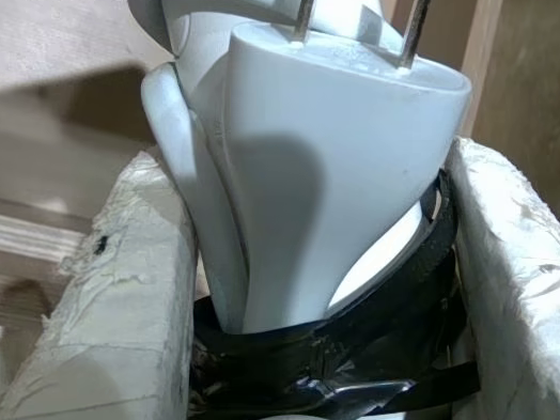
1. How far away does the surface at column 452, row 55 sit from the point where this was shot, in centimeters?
It's roughly 41.8 cm from the lens.
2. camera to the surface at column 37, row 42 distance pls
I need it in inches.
Its depth is about 16.6 in.
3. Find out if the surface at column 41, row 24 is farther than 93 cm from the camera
no
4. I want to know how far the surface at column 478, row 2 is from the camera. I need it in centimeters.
About 41.1 cm.
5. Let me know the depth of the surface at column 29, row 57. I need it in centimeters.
Maybe 42.1 cm.
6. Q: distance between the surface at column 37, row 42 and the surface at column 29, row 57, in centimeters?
The distance is about 1.1 cm.
